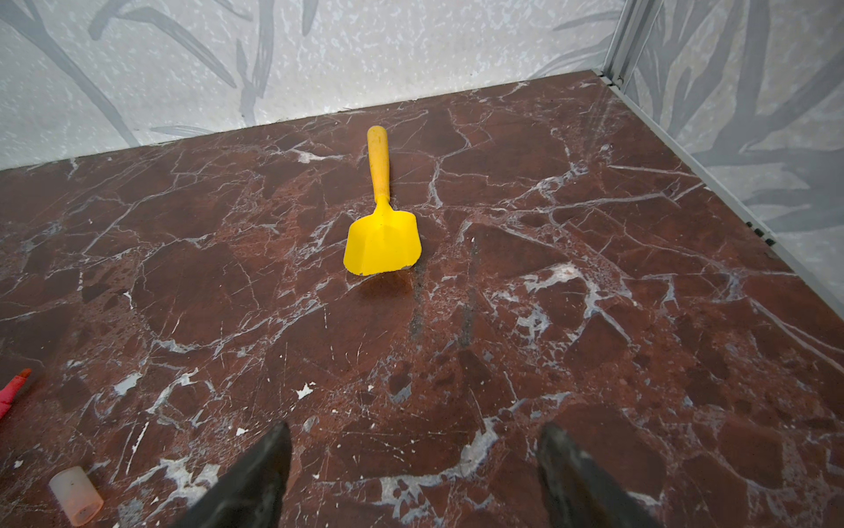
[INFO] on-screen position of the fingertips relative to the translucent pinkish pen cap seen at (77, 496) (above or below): Above.
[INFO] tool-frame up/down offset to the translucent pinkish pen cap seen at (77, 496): 0.128 metres down.
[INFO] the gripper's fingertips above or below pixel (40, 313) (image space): Below.
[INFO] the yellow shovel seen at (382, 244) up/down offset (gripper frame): 0.024 metres down.
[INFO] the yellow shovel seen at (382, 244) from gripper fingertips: 0.205 metres.
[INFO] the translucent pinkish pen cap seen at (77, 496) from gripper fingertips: 0.260 metres.
